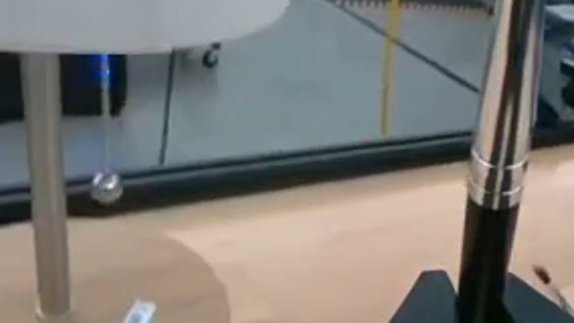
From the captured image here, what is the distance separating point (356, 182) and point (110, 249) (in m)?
0.207

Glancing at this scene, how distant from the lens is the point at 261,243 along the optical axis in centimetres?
40.1

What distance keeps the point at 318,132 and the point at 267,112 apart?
0.786ft

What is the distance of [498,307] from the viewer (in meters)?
0.087

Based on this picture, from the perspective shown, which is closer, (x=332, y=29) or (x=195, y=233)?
(x=195, y=233)

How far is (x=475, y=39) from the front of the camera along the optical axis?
3.877m

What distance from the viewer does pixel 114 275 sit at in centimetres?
30.9

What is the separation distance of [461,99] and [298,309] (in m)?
2.821

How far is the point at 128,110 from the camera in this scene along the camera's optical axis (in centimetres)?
252.1

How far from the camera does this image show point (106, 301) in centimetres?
29.4

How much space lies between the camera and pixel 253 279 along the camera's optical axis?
368mm

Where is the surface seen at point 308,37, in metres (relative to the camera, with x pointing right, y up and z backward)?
(0.125, 0.651, -3.503)

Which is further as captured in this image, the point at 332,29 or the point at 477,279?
the point at 332,29

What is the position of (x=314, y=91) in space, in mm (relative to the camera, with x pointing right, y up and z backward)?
(128, 299, -2869)

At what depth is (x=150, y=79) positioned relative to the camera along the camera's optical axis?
2.775 metres

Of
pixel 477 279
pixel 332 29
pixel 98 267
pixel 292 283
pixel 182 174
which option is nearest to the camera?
pixel 477 279

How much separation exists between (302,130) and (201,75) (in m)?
0.589
